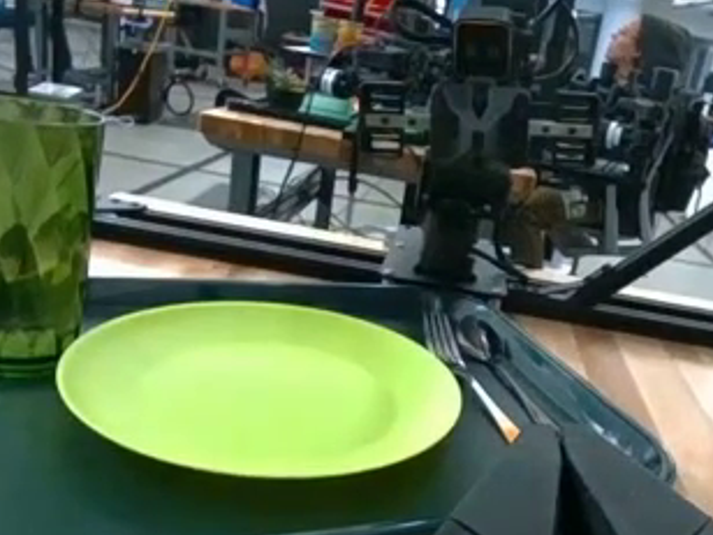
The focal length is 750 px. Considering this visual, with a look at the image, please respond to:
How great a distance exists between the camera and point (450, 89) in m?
0.608

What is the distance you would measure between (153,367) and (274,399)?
8.2 cm

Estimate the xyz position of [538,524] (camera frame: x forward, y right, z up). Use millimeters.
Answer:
(69, 17, -25)

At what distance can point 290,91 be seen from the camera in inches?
80.78

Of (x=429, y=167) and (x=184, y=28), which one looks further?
(x=184, y=28)

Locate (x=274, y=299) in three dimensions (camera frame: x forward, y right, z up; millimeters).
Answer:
(680, -69, -29)

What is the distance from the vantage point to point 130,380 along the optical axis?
48.8cm

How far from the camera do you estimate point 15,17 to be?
5.476 metres

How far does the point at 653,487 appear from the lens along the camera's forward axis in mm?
77

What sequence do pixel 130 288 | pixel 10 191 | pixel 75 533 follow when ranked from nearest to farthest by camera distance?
pixel 75 533 < pixel 10 191 < pixel 130 288

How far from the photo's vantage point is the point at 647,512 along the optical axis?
0.071m

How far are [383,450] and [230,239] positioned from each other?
41.7 cm

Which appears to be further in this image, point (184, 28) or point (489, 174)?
point (184, 28)

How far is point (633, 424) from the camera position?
18.74 inches

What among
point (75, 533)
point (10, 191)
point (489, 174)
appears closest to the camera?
point (75, 533)

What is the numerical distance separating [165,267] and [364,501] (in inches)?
15.77

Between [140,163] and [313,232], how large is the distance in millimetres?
4070

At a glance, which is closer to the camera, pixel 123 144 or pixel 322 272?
pixel 322 272

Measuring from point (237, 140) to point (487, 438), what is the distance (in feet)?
4.780

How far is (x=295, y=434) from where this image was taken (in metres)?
0.458

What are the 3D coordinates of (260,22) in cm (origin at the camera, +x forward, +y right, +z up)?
(523.0, -59.5, 159.2)

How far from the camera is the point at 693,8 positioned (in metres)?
4.627

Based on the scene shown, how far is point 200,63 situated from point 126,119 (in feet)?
2.130
